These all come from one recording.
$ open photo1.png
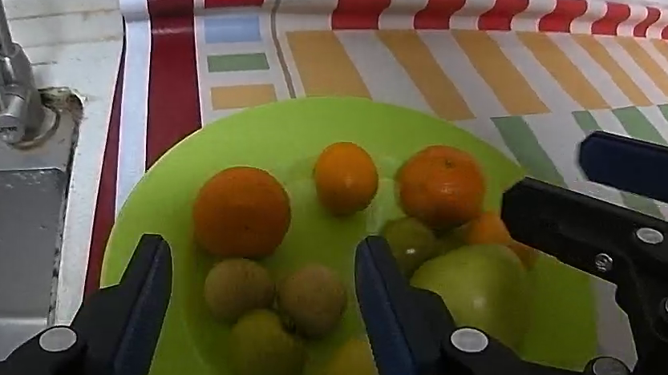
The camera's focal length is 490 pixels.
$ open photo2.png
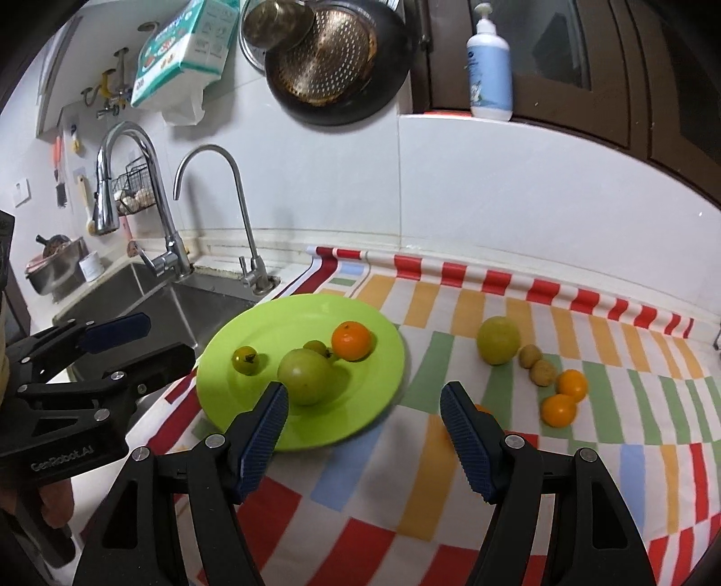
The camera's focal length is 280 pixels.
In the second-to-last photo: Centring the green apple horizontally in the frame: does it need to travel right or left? Left
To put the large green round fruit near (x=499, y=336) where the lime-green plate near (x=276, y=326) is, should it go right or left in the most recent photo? Left
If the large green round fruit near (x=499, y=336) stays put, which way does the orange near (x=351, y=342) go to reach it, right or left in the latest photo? Right
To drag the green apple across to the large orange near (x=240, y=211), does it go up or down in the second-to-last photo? Up
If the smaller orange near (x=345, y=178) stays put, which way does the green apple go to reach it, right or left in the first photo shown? Left
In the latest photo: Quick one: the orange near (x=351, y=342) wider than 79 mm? Nope
